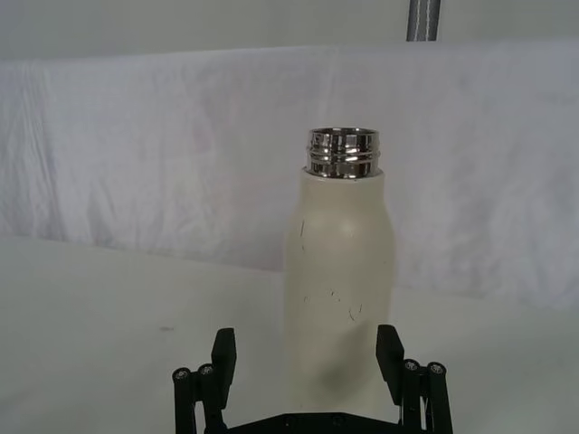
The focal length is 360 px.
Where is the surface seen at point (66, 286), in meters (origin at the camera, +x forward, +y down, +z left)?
(0.516, 0.093, 0.331)

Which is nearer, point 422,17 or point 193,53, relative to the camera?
point 193,53

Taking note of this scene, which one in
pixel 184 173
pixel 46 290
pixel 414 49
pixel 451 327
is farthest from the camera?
pixel 184 173

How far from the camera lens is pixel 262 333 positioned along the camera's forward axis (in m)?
0.406

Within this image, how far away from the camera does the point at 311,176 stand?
0.197 meters

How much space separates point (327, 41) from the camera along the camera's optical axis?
0.640m

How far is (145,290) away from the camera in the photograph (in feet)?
1.630

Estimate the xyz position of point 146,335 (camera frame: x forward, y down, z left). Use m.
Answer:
(0.402, 0.129, 0.167)

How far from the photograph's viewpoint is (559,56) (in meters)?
0.410

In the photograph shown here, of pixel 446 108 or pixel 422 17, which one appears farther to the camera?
pixel 422 17

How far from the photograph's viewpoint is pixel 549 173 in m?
0.448

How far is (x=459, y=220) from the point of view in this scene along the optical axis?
49.5cm

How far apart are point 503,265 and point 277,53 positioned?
1.424 ft

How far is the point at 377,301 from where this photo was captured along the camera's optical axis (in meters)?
0.206

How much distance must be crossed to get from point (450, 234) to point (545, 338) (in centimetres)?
17.0

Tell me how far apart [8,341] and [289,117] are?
1.446ft

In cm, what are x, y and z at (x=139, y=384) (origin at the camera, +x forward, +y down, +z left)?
(33.3, 15.3, 14.5)

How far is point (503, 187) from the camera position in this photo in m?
0.467

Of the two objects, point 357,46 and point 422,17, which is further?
point 422,17

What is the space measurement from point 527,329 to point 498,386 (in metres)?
0.116

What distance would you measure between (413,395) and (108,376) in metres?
0.317

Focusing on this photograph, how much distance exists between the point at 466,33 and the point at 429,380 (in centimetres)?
62.9

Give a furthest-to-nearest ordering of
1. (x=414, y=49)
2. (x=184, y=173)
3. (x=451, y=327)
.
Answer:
(x=184, y=173)
(x=414, y=49)
(x=451, y=327)
